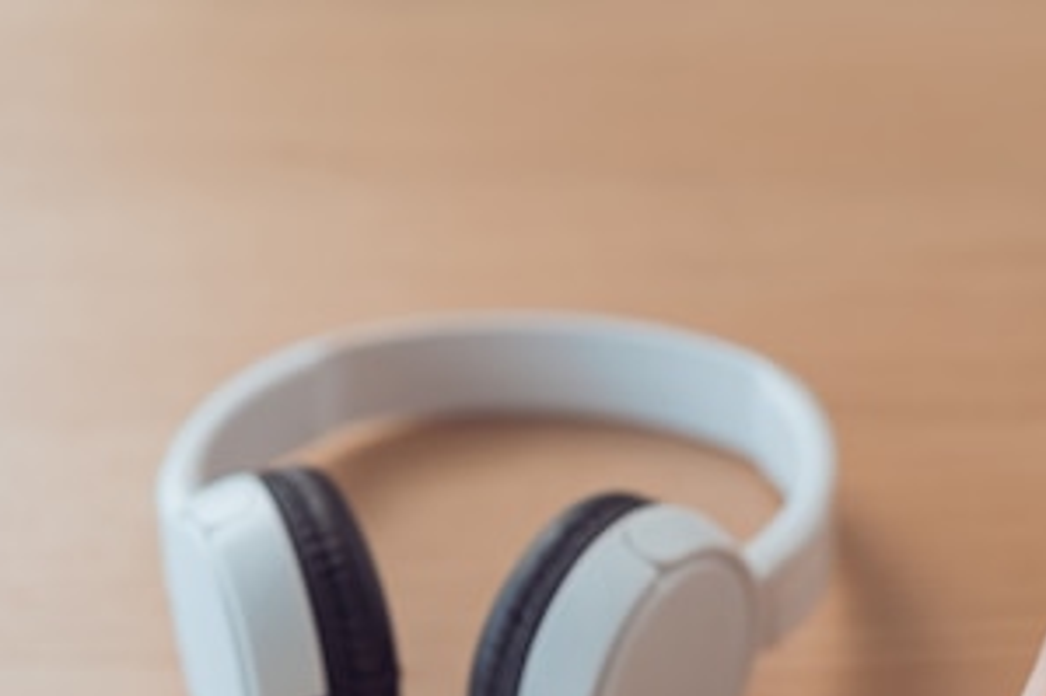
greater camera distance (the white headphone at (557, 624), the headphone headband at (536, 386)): the headphone headband
